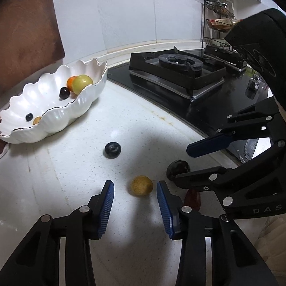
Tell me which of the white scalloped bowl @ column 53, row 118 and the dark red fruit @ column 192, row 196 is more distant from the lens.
the white scalloped bowl
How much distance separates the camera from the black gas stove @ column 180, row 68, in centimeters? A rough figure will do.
27 centimeters
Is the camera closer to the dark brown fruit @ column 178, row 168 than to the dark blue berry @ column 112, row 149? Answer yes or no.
yes
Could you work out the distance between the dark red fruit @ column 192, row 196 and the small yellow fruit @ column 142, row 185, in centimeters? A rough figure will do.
6 centimeters
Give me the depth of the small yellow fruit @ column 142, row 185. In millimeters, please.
134 millimeters
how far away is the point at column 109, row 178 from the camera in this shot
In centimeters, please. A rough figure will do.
16 centimeters
